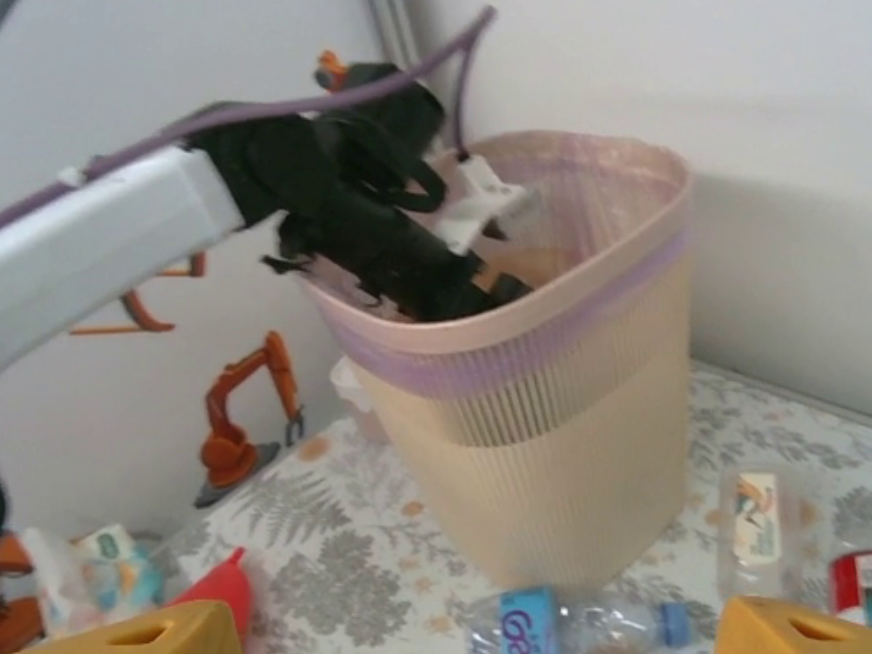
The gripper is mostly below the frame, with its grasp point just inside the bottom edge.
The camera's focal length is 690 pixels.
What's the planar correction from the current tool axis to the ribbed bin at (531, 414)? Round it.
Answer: right: 4cm and down: 14cm
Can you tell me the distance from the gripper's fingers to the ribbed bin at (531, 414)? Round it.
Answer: 34cm
